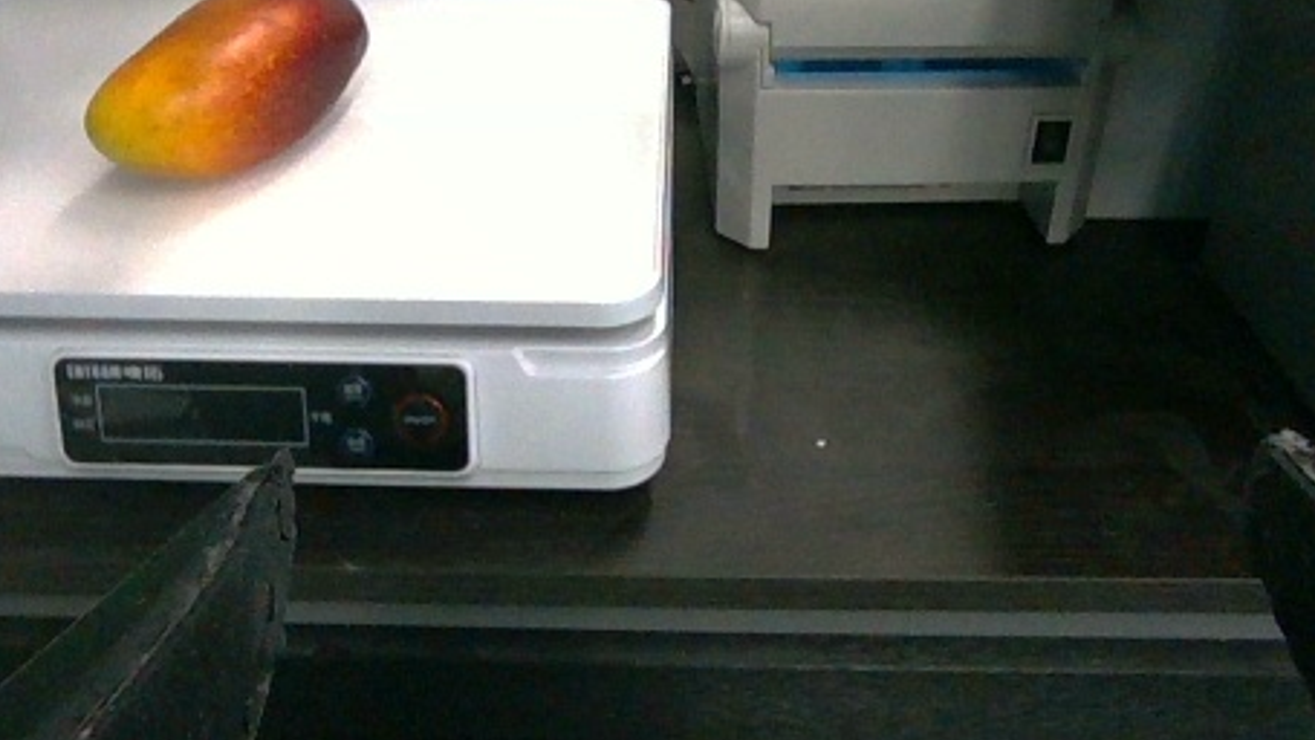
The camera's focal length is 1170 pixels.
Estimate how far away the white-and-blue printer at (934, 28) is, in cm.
50.1
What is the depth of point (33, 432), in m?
0.373
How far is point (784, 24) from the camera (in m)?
0.487
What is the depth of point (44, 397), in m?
0.367
